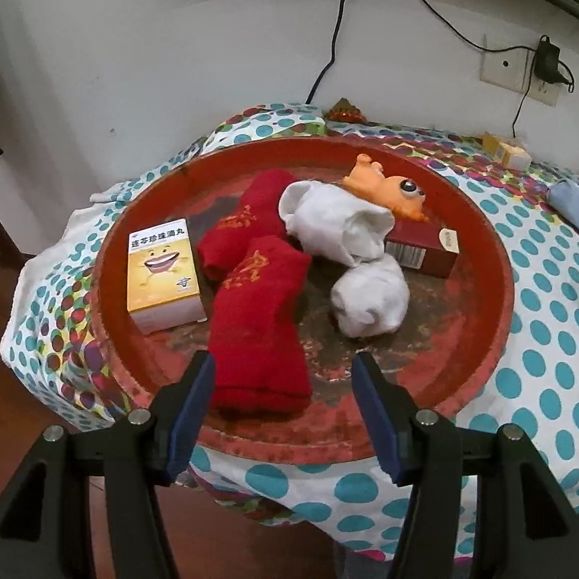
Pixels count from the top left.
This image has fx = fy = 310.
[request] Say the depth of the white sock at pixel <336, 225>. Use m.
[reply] 0.183 metres.
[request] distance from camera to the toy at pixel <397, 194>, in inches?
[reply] 9.2 inches.
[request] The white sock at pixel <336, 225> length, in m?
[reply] 0.081 metres.
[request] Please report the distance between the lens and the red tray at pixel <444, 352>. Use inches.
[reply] 7.1 inches.
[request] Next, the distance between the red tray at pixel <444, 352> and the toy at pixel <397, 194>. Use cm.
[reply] 12.9 centimetres.
